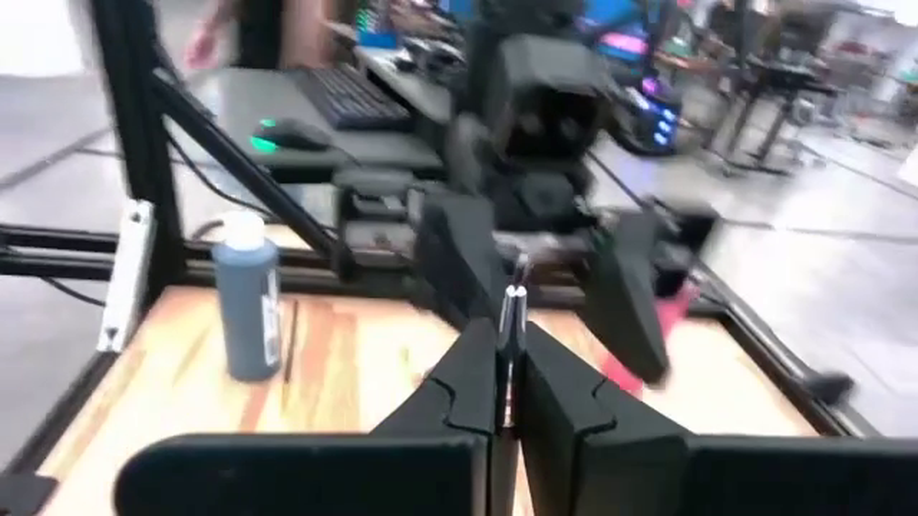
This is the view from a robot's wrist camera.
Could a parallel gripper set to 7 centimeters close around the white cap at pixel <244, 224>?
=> yes
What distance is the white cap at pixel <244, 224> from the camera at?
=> 37.4 centimeters
